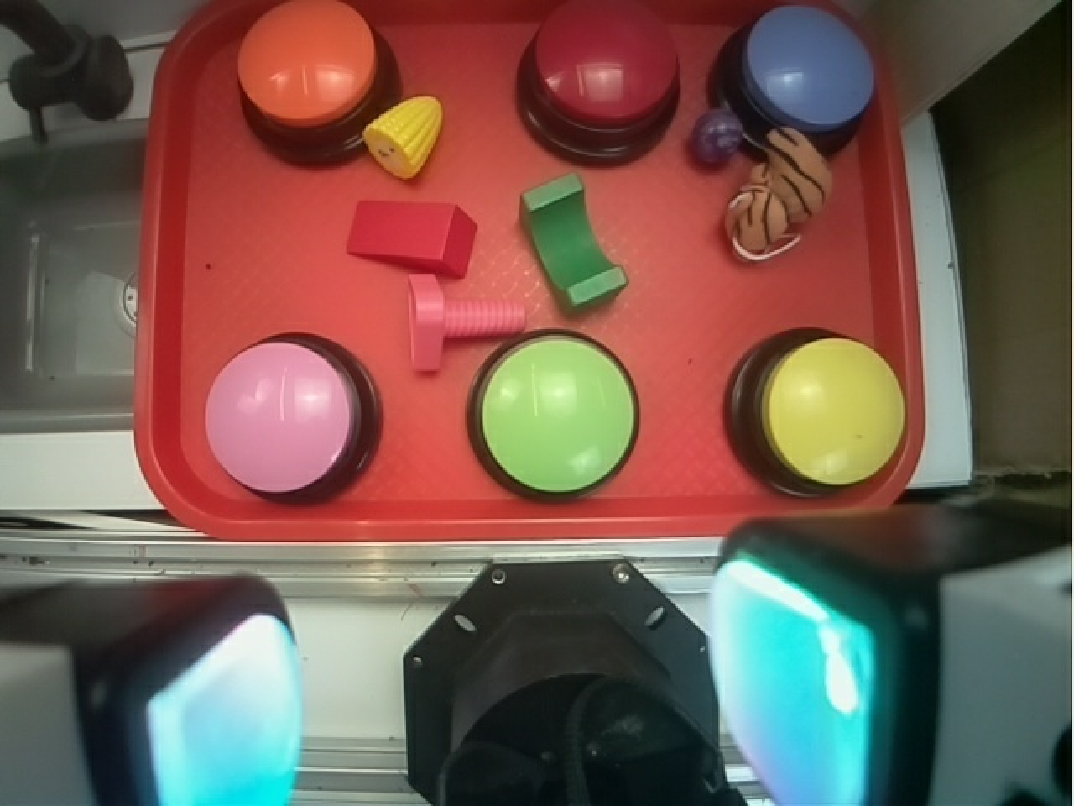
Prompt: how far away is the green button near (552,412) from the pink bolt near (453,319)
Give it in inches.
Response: 2.6 in

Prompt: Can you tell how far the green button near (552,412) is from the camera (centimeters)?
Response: 25.8 cm

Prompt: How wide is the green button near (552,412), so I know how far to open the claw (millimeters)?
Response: 82 mm

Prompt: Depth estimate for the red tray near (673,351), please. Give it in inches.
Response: 11.5 in

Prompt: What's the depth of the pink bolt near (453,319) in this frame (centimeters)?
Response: 26.9 cm

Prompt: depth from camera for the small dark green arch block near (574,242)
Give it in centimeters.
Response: 28.3 cm

